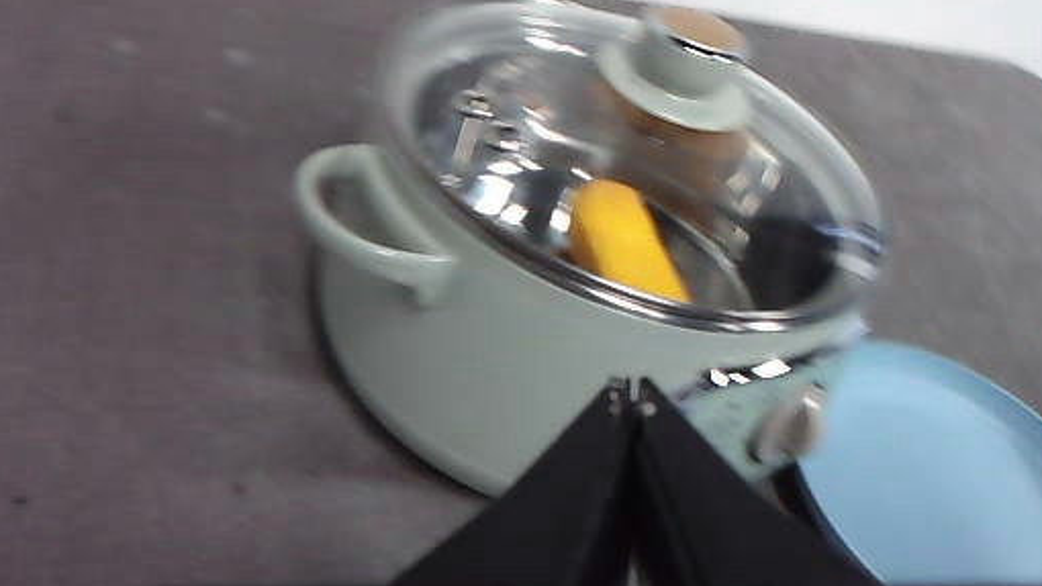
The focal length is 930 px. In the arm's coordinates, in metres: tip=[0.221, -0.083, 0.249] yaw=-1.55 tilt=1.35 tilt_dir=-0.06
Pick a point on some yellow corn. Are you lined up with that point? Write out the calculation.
Yellow corn: at (628, 237)
Going straight down, the gripper lands: below the image
Gap right in the image ≈ 0.054 m
Gap up in the image ≈ 0.279 m
Image right, in the arm's axes = (cos(yaw), sin(yaw)) = (cos(-1.55), sin(-1.55)) = (0.021, -1.000)
Image up, in the arm's axes = (-sin(yaw), cos(yaw)) = (1.000, 0.021)
Move = gap right × image right + gap up × image up = 0.054 × (0.021, -1.000) + 0.279 × (1.000, 0.021) = (0.280, -0.048) m
New position = tip + move = (0.221, -0.083) + (0.280, -0.048) = (0.501, -0.131) m
Distance to move = √(0.280² + (-0.048)²) = 0.284 m
Lined up (within 0.02 m)? 0.284 ≥ 0.02, so no
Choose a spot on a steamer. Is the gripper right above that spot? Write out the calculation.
Steamer: at (513, 325)
Going straight down, the gripper lands: below the image
Gap right in the image ≈ 0.000 m
Gap up in the image ≈ 0.159 m
Image right, in the arm's axes = (cos(yaw), sin(yaw)) = (cos(-1.55), sin(-1.55)) = (0.021, -1.000)
Image up, in the arm's axes = (-sin(yaw), cos(yaw)) = (1.000, 0.021)
Move = gap right × image right + gap up × image up = 0.000 × (0.021, -1.000) + 0.159 × (1.000, 0.021) = (0.159, 0.003) m
New position = tip + move = (0.221, -0.083) + (0.159, 0.003) = (0.380, -0.080) m
Distance to move = √(0.159² + 0.003²) = 0.159 m
Lined up (within 0.02 m)? 0.159 ≥ 0.02, so no
